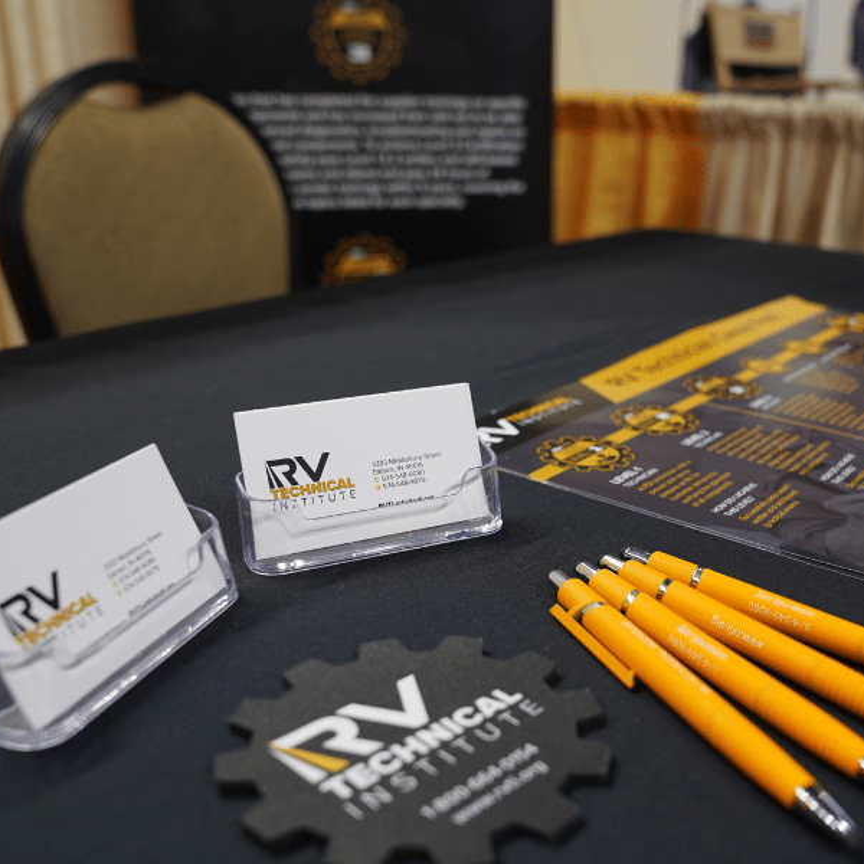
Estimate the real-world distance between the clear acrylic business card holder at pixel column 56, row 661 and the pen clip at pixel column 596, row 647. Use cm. 15.8 centimetres.
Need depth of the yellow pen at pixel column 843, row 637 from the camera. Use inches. 13.2 inches.
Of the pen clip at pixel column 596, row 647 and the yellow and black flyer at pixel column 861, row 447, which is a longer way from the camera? The yellow and black flyer.
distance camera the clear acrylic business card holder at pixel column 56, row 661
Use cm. 30.3 centimetres.
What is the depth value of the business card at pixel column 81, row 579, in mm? 315 millimetres.
